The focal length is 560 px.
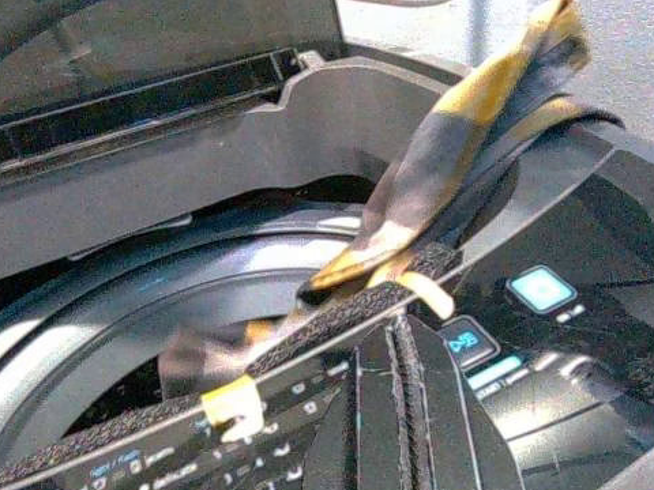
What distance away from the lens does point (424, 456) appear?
0.074 meters

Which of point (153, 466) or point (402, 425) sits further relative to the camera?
point (153, 466)

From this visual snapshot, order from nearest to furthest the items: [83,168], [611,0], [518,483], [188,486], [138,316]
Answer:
[518,483]
[188,486]
[83,168]
[138,316]
[611,0]

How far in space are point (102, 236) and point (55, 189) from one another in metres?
0.050

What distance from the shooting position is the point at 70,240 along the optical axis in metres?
0.408

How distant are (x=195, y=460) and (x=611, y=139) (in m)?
0.228

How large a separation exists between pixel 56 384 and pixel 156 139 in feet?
0.713

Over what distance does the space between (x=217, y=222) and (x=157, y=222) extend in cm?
6.7

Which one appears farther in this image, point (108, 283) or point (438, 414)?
point (108, 283)

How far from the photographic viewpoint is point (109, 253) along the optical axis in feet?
1.513

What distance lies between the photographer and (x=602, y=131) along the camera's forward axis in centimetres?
26.1

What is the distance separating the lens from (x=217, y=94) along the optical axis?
1.424 ft

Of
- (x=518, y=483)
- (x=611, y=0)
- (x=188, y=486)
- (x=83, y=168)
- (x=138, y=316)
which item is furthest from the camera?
(x=611, y=0)

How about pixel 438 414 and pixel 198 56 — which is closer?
pixel 438 414

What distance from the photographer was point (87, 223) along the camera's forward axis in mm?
406

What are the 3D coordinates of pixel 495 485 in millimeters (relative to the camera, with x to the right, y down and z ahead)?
(22, 31, 70)

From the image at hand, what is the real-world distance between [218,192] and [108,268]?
120mm

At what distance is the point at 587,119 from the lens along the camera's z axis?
0.881ft

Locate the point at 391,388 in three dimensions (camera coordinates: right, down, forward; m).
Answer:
(0.010, 0.023, 0.086)

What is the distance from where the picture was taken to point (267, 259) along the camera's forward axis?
0.504m

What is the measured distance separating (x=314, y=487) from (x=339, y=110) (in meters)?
0.401

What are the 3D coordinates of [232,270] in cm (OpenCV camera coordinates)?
(-8.7, 2.3, 50.1)

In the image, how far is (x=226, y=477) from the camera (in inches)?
4.92
